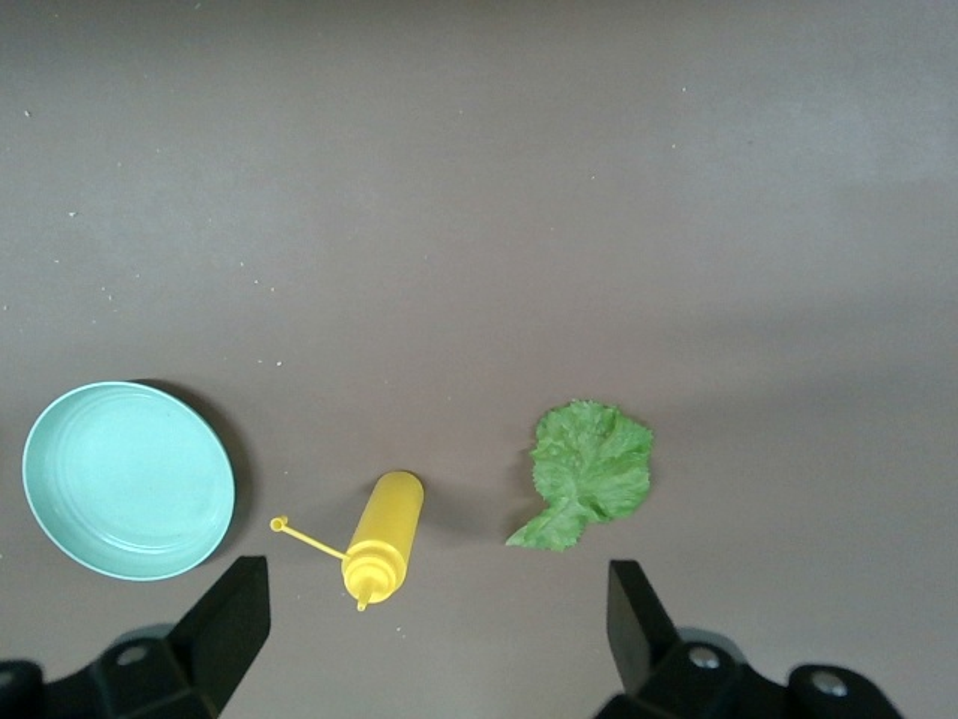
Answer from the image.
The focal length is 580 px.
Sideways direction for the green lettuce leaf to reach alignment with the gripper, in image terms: left.
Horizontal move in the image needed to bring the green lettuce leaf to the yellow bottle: left.
